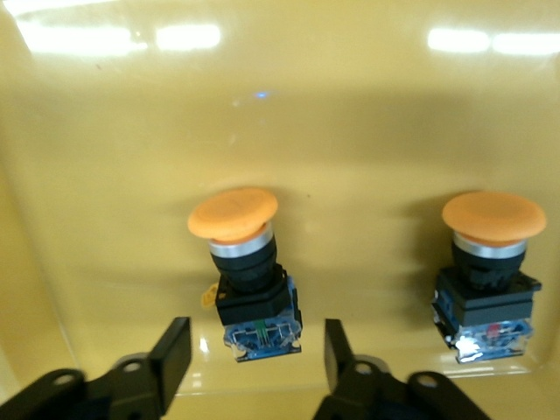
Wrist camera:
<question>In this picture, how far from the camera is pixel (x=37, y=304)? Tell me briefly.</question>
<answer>Around 17.8 centimetres.</answer>
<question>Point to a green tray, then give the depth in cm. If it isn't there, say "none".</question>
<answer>none</answer>
